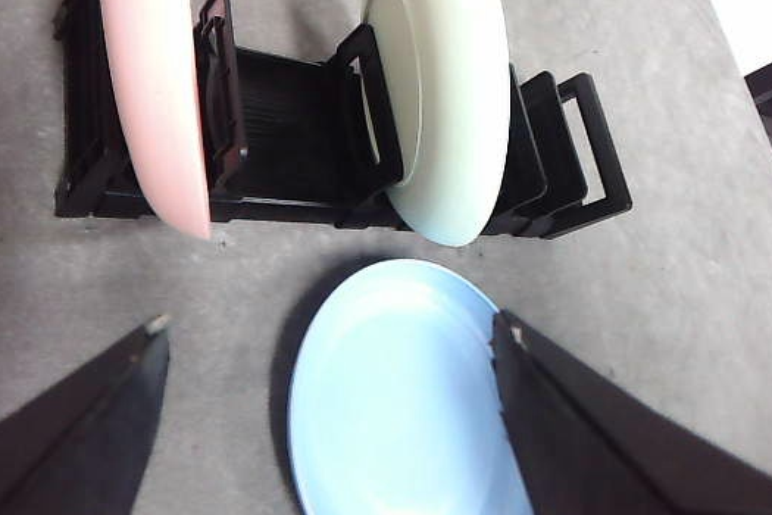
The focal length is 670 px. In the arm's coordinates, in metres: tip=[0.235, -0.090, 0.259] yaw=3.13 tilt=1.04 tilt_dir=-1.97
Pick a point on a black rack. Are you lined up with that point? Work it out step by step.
Black rack: at (293, 155)
Going straight down, the gripper lands at: (44, 494)
Gap right in the image ~ 0.107 m
Gap up in the image ~ 0.204 m
Image right, in the arm's axes = (cos(yaw), sin(yaw)) = (cos(3.13), sin(3.13)) = (-1.000, 0.012)
Image up, in the arm's axes = (-sin(yaw), cos(yaw)) = (-0.012, -1.000)
Move = gap right * image right + gap up * image up = 0.107 * (-1.000, 0.012) + 0.204 * (-0.012, -1.000) = (-0.109, -0.203) m
Goal = tip + move = (0.235, -0.090) + (-0.109, -0.203) = (0.126, -0.293) m
Distance to move = sqrt((-0.109)**2 + (-0.203)**2) = 0.230 m
Lined up (within 0.02 m)? 0.230 >= 0.02, so no
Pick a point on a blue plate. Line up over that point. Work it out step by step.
Blue plate: at (397, 434)
Going straight down, the gripper lands at: (44, 494)
Gap right in the image ~ 0.195 m
Gap up in the image ~ 0.044 m
Image right, in the arm's axes = (cos(yaw), sin(yaw)) = (cos(3.13), sin(3.13)) = (-1.000, 0.012)
Image up, in the arm's axes = (-sin(yaw), cos(yaw)) = (-0.012, -1.000)
Move = gap right * image right + gap up * image up = 0.195 * (-1.000, 0.012) + 0.044 * (-0.012, -1.000) = (-0.196, -0.042) m
Goal = tip + move = (0.235, -0.090) + (-0.196, -0.042) = (0.039, -0.132) m
Distance to move = sqrt((-0.196)**2 + (-0.042)**2) = 0.200 m
Lined up to begin with (within 0.02 m)? 0.200 >= 0.02, so no
